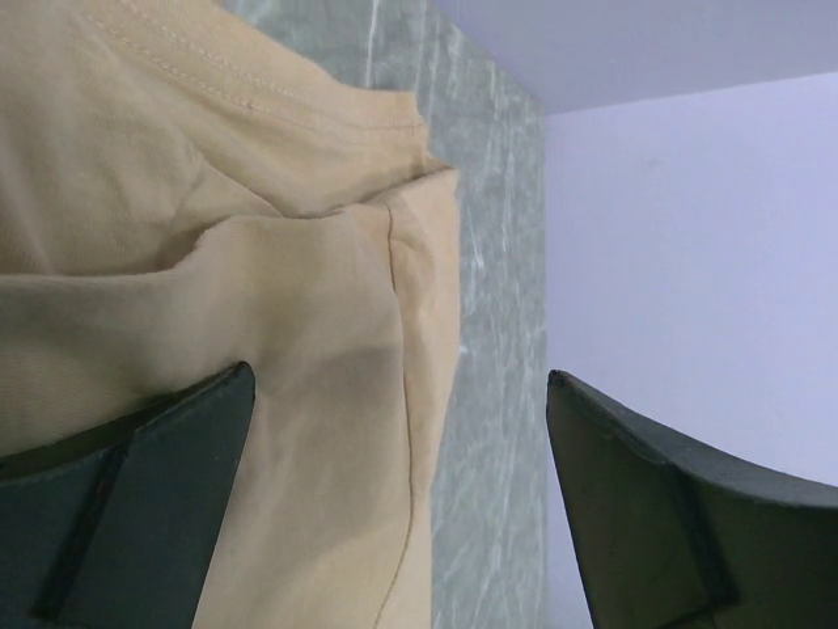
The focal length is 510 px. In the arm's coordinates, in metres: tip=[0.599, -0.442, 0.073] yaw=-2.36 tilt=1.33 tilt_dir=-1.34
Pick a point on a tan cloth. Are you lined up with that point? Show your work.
Tan cloth: at (216, 206)
Where the gripper would land if it went straight down: (302, 376)
Gap right in the picture ≈ -0.033 m
Gap up in the picture ≈ 0.047 m
Picture right, in the arm's axes = (cos(yaw), sin(yaw)) = (cos(-2.36), sin(-2.36)) = (-0.710, -0.704)
Picture up, in the arm's axes = (-sin(yaw), cos(yaw)) = (0.704, -0.710)
Move = gap right · picture right + gap up · picture up = -0.033 · (-0.710, -0.704) + 0.047 · (0.704, -0.710) = (0.057, -0.010) m
Goal = tip + move = (0.599, -0.442) + (0.057, -0.010) = (0.656, -0.452) m
Distance to move = √(0.057² + (-0.010)²) = 0.058 m
Lined up (within 0.02 m)? 0.058 ≥ 0.02, so no
